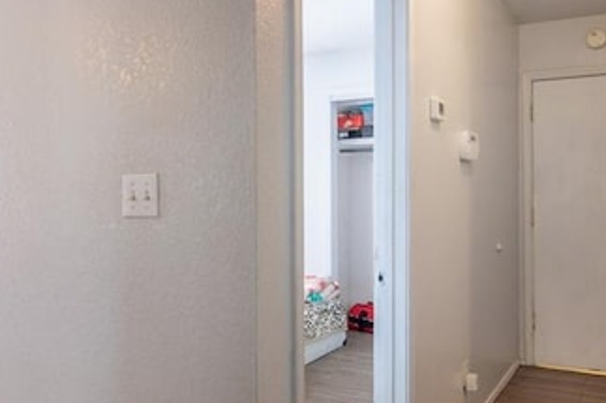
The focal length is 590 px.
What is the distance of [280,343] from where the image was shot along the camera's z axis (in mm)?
1468

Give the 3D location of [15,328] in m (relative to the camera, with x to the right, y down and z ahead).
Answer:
(-0.85, 0.38, 1.72)

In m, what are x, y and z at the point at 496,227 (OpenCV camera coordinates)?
(1.19, 0.16, 3.69)

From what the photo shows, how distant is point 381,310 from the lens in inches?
89.2

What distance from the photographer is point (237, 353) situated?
1.40 meters

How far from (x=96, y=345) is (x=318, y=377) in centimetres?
259

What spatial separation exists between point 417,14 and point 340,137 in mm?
3195

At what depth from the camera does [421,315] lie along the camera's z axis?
237 centimetres

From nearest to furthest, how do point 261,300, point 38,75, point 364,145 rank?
1. point 261,300
2. point 38,75
3. point 364,145

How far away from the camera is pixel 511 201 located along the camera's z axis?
4.09 m

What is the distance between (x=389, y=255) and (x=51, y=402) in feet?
4.08

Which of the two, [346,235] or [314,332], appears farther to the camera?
[346,235]

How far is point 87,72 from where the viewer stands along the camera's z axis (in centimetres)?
157

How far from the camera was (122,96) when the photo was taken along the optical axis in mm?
1515

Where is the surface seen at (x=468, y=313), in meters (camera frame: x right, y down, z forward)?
(0.84, 0.57, 3.05)

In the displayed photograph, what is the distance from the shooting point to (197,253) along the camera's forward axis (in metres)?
1.43

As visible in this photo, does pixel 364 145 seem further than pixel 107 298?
Yes

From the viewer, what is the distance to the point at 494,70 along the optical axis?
12.0 ft

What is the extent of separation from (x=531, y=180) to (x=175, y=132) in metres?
3.49

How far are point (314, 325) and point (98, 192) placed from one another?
304 centimetres

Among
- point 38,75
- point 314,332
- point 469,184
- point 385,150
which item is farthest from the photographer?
point 314,332

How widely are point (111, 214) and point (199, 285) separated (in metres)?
0.32

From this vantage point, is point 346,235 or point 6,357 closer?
point 6,357
